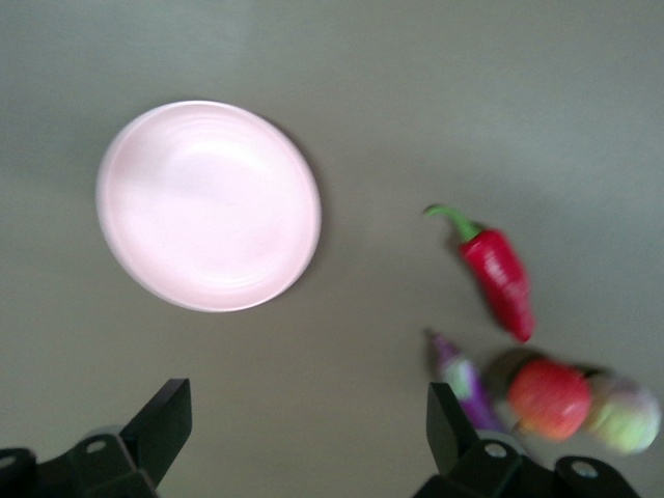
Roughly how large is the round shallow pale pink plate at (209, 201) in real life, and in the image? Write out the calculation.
True size ≈ 20.0 cm
Edge pixels: (98, 206), (320, 206)
Apparent size = 320 - 98 = 222 px
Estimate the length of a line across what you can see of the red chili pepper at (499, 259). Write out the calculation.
True size ≈ 4.3 cm
Edge pixels: (475, 275), (513, 250)
Apparent size = √((513 - 475)² + (275 - 250)²) = 45 px
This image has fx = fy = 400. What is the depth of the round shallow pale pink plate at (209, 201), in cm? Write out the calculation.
Depth = focal length · true size / apparent size = 400 · 20.0 / 222 = 36.0 cm
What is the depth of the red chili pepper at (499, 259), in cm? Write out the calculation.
Depth = focal length · true size / apparent size = 400 · 4.3 / 45 = 38.2 cm
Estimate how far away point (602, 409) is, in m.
0.425
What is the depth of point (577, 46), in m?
0.339
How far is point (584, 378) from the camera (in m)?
0.450
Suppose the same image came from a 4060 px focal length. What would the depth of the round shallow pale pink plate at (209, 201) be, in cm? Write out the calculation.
Depth = focal length · true size / apparent size = 4060 · 20.0 / 222 = 365.8 cm
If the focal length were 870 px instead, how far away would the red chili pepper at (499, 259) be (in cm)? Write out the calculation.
Depth = focal length · true size / apparent size = 870 · 4.3 / 45 = 83.1 cm
